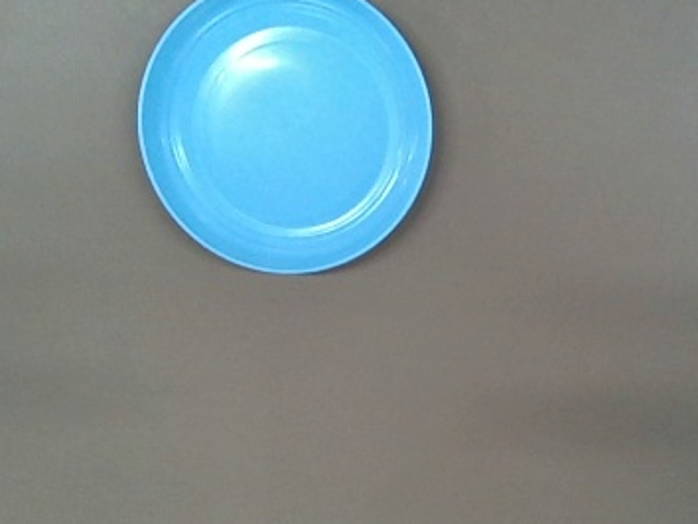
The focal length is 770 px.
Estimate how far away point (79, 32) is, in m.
0.521
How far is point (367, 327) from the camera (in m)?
0.568
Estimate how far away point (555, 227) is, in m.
0.550
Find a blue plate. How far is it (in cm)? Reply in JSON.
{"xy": [286, 117], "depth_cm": 52.8}
